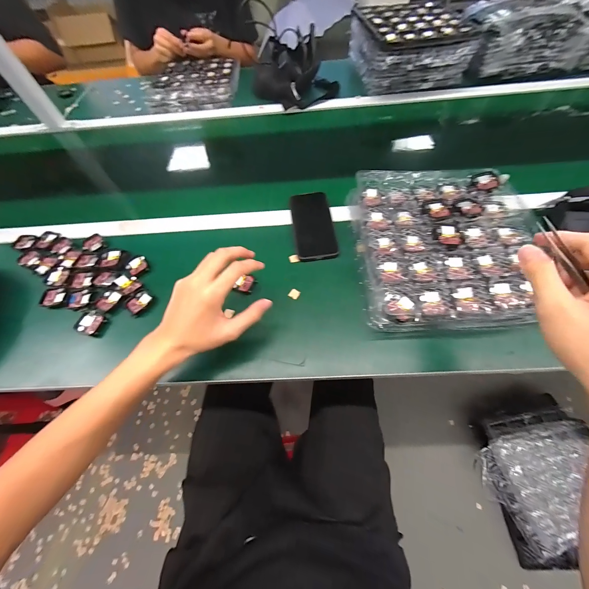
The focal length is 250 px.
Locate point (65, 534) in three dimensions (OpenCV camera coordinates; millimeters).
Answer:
(-800, 836, 889)

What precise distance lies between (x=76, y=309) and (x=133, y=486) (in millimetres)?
876

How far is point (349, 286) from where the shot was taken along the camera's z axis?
0.439m

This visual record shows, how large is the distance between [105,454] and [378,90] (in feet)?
5.223

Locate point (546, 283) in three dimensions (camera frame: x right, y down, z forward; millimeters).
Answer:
(229, -10, 232)

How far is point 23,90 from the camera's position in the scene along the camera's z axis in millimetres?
669

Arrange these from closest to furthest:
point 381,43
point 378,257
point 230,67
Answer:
point 378,257
point 381,43
point 230,67

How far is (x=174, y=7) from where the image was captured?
0.919 meters

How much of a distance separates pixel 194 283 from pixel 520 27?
101.9 cm

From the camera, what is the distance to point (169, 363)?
1.050 feet

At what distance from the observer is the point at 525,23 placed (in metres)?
0.642

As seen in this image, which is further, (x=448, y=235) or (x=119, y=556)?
(x=119, y=556)

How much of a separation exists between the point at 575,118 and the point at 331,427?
4.233 ft

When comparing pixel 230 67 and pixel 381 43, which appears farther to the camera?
pixel 230 67

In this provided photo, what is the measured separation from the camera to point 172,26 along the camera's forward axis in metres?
0.951

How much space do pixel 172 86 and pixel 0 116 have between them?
1.894 ft

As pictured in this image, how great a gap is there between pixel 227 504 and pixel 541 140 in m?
1.466

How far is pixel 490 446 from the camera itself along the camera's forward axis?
84.5 cm

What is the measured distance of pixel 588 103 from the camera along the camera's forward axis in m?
0.824

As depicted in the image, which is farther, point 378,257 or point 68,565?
point 68,565

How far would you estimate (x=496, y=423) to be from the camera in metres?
0.861

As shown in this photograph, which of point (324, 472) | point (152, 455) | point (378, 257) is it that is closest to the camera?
point (378, 257)

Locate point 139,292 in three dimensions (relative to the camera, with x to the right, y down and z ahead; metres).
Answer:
(-0.274, -0.004, 0.450)
